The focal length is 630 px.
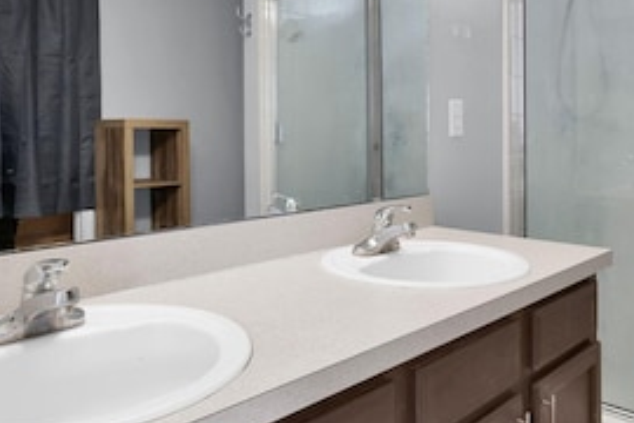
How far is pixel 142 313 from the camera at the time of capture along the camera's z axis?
1.03 m

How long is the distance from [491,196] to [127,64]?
55.5 inches

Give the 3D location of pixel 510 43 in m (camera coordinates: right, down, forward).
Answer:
(0.71, -0.62, 2.22)

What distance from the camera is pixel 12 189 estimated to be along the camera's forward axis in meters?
1.08

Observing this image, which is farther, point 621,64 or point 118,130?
point 621,64

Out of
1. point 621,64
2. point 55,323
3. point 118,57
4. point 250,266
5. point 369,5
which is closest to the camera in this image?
point 55,323

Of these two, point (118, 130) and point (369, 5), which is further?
point (369, 5)

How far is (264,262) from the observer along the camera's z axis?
4.75 ft

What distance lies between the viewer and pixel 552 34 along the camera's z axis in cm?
223

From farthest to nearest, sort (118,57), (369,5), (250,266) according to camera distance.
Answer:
1. (369,5)
2. (250,266)
3. (118,57)

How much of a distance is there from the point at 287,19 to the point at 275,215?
0.47 m

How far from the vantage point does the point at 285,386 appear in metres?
0.78

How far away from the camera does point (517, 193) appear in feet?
7.61

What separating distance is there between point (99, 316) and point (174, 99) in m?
0.47

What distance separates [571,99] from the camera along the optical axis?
7.38 ft

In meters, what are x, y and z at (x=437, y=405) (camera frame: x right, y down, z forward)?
(0.20, 0.31, 1.06)

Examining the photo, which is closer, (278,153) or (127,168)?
(127,168)

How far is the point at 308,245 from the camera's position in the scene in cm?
157

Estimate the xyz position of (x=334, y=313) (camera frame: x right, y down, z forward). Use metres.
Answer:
(0.03, 0.16, 1.05)

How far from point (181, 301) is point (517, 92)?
1.61m

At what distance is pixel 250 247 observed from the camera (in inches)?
56.1

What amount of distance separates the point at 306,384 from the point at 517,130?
5.71ft

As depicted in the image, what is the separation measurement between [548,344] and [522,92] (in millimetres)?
1205
